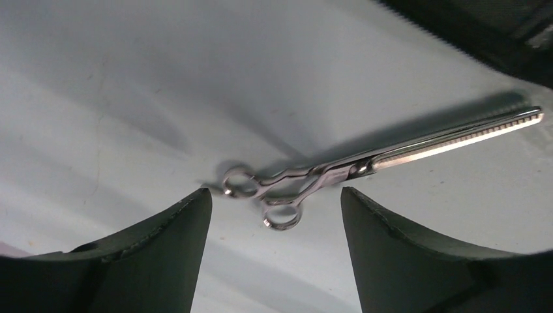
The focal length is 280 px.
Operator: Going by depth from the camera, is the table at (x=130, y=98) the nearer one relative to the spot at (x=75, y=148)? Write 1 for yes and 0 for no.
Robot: 1
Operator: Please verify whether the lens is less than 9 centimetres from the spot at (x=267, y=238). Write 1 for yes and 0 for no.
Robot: 0
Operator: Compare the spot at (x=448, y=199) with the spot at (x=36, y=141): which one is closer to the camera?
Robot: The spot at (x=448, y=199).
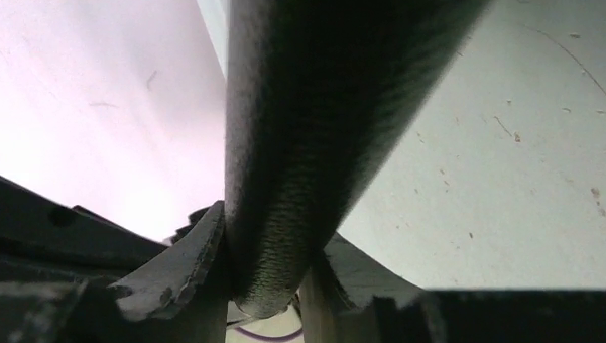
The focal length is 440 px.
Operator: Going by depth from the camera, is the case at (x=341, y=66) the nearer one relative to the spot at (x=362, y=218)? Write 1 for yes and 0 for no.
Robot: 1
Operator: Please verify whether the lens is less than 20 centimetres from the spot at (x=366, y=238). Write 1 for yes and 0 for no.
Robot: 0
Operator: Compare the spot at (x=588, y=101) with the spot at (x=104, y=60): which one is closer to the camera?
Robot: The spot at (x=588, y=101).
